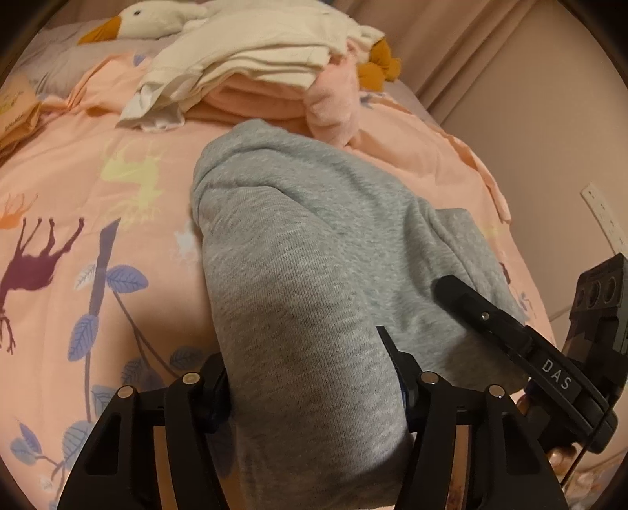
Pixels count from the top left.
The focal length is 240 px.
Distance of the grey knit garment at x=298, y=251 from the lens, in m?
0.088 meters
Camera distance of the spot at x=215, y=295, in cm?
9.7 centimeters
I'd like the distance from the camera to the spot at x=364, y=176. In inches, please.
6.2 inches
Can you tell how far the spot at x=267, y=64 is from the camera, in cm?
16.3 centimeters
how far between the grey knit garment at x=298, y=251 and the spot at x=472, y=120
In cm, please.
148.3 centimeters
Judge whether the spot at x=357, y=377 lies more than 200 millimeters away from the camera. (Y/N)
N
